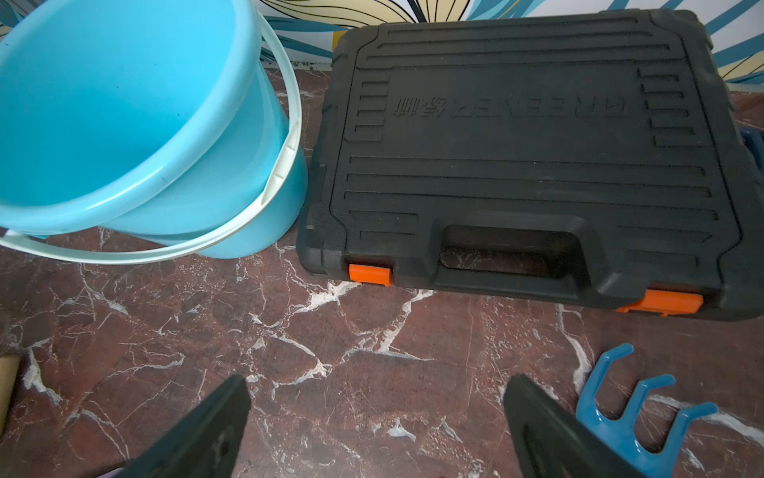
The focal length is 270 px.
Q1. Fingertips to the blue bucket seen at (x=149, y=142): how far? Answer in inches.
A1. 14.0 inches

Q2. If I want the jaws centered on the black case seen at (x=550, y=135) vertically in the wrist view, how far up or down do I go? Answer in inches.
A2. 2.2 inches up

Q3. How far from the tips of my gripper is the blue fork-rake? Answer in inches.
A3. 10.1 inches

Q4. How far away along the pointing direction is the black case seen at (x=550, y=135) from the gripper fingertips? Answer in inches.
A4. 7.3 inches

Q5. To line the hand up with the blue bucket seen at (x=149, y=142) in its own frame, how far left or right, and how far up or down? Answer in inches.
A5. 10.0 inches left and 1.6 inches up

